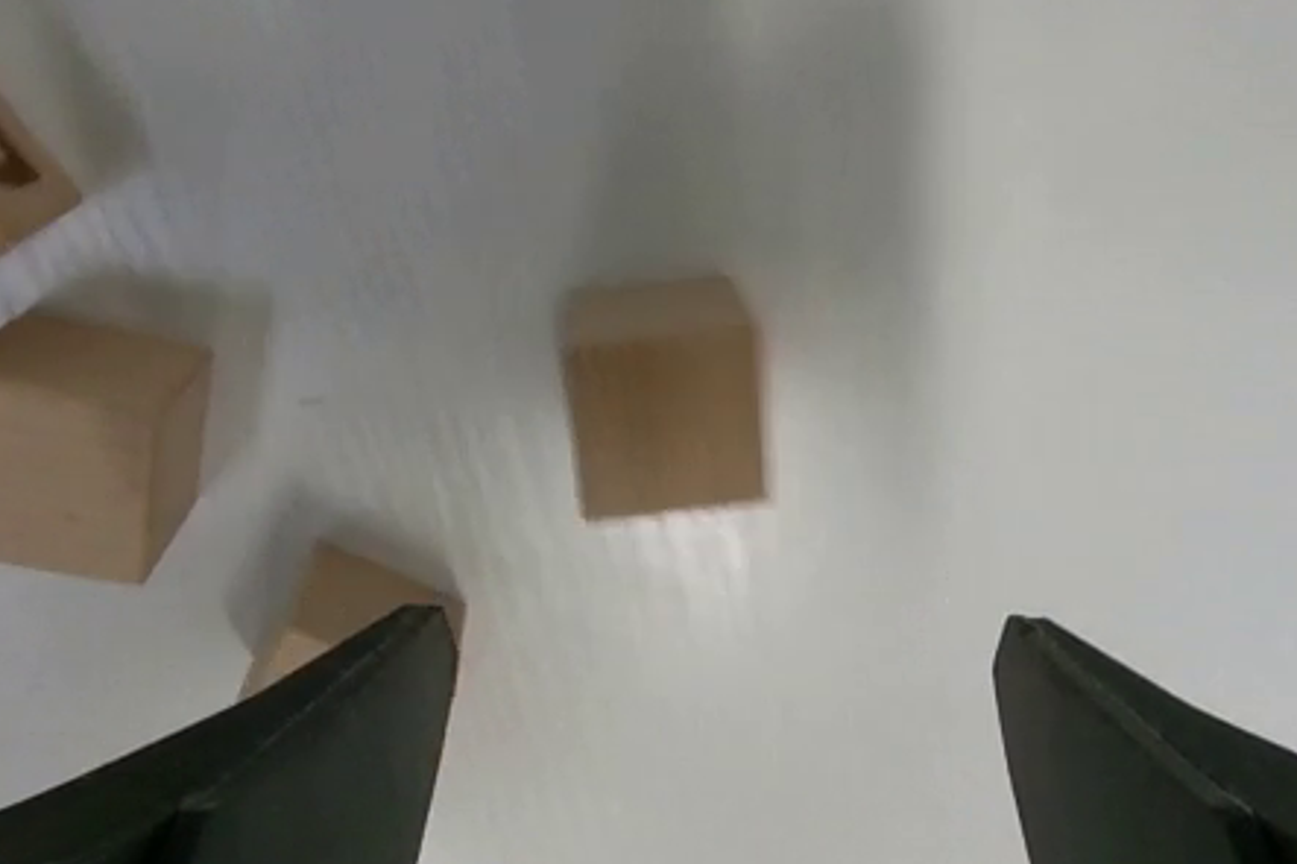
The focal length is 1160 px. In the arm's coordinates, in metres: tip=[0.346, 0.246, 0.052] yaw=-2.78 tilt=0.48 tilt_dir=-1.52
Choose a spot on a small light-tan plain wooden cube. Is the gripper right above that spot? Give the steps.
Small light-tan plain wooden cube: pixel (660, 352)
Where the gripper would land: (679, 525)
Offset right in the image ~ -0.002 m
Offset up in the image ~ 0.029 m
Image right, in the arm's axes = (cos(yaw), sin(yaw)) = (cos(-2.78), sin(-2.78)) = (-0.935, -0.354)
Image up, in the arm's axes = (-sin(yaw), cos(yaw)) = (0.354, -0.935)
Move = offset right * image right + offset up * image up = -0.002 * (-0.935, -0.354) + 0.029 * (0.354, -0.935) = (0.012, -0.026) m
Goal = tip + move = (0.346, 0.246) + (0.012, -0.026) = (0.358, 0.220) m
Length of the move = sqrt(0.012**2 + (-0.026)**2) = 0.029 m
Lined up (within 0.02 m)? 0.029 >= 0.02, so no
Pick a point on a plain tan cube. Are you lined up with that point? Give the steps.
Plain tan cube: pixel (65, 420)
Where the gripper would land: (679, 525)
Offset right in the image ~ -0.087 m
Offset up in the image ~ 0.022 m
Image right, in the arm's axes = (cos(yaw), sin(yaw)) = (cos(-2.78), sin(-2.78)) = (-0.935, -0.354)
Image up, in the arm's axes = (-sin(yaw), cos(yaw)) = (0.354, -0.935)
Move = offset right * image right + offset up * image up = -0.087 * (-0.935, -0.354) + 0.022 * (0.354, -0.935) = (0.089, 0.010) m
Goal = tip + move = (0.346, 0.246) + (0.089, 0.010) = (0.435, 0.256) m
Length of the move = sqrt(0.089**2 + 0.010**2) = 0.090 m
Lined up (within 0.02 m)? 0.090 >= 0.02, so no
